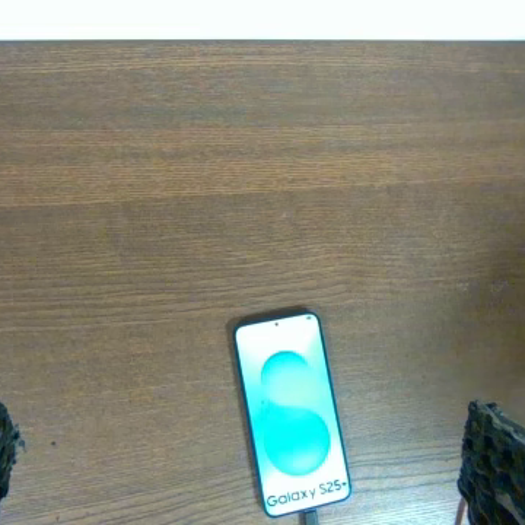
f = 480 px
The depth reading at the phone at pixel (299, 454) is 39 cm.
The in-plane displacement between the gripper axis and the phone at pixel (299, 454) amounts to 4 cm right and 24 cm down.
